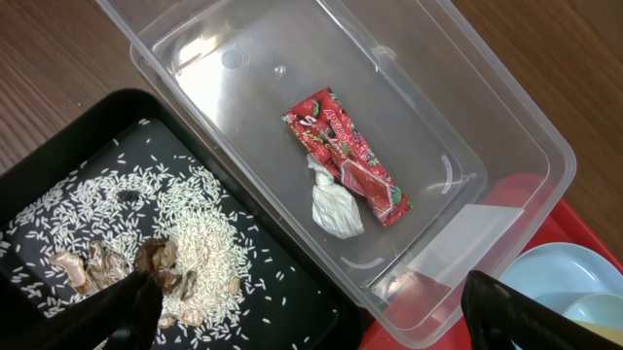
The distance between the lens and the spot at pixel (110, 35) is 0.278 m.
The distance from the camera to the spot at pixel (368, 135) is 0.307 m.
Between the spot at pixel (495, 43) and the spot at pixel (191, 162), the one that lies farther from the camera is the spot at pixel (495, 43).
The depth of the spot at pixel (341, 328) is 0.274 m.
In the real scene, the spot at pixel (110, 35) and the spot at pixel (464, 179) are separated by 0.359 m, point to point.
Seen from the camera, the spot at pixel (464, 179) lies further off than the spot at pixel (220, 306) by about 0.055 m.
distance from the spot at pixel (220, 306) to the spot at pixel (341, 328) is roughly 0.105 m
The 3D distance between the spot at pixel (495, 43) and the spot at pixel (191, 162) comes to 0.350 m.
